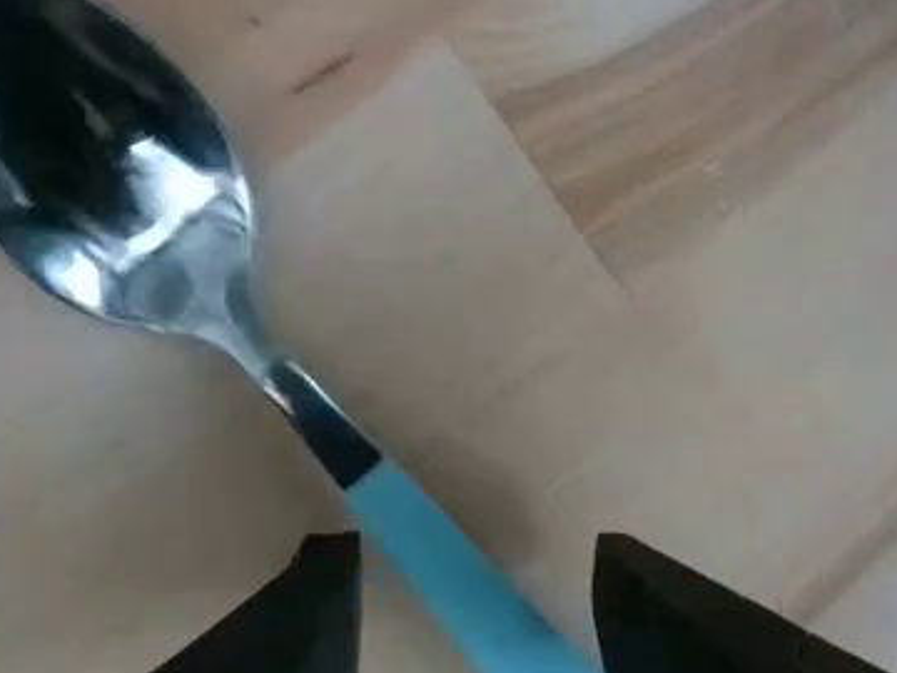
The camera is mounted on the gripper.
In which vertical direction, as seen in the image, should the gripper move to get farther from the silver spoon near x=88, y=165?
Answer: down
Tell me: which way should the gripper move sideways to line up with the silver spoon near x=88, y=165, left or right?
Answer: left
